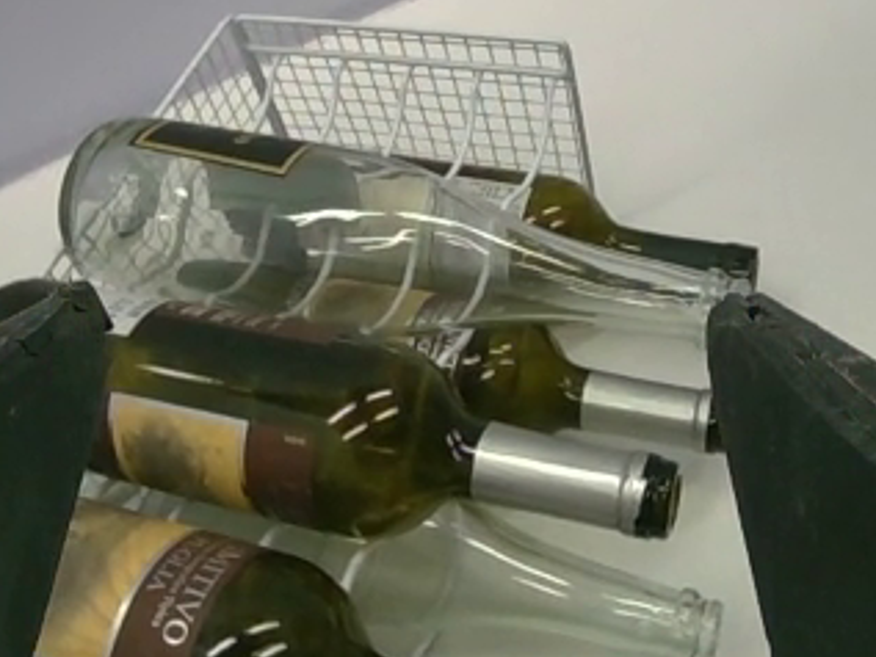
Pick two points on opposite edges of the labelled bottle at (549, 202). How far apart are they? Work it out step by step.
Real size ≈ 19.3 cm
Edges: (416, 158), (757, 271)
Size in the image = √((757 - 416)² + (271 - 158)²) = 359 px
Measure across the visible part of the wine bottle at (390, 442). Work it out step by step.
Real size ≈ 6.7 cm
Edges: (368, 538), (411, 352)
Size in the image = √((411 - 368)² + (538 - 352)²) = 191 px
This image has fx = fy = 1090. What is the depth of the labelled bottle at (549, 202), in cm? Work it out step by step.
Distance = focal length · real size / size in the image = 1090 · 19.3 / 359 = 58.6 cm
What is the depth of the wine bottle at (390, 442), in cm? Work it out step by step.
Distance = focal length · real size / size in the image = 1090 · 6.7 / 191 = 38.2 cm
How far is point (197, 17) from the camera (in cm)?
78.5
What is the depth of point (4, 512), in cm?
11.6
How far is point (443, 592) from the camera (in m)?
0.480
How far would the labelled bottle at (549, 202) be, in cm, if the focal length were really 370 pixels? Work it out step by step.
Distance = focal length · real size / size in the image = 370 · 19.3 / 359 = 19.9 cm
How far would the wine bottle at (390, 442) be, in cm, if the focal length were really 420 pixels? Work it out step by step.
Distance = focal length · real size / size in the image = 420 · 6.7 / 191 = 14.7 cm
